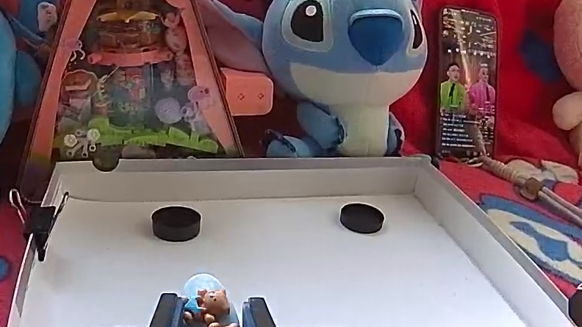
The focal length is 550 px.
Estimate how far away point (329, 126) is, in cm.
43.4
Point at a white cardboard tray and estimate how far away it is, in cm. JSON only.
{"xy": [441, 275], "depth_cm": 34.6}
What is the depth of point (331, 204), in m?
0.43
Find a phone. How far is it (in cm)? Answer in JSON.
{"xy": [466, 92], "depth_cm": 54.0}
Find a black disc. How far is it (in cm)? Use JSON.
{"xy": [175, 222], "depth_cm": 37.0}
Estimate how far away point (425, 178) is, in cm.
43.3
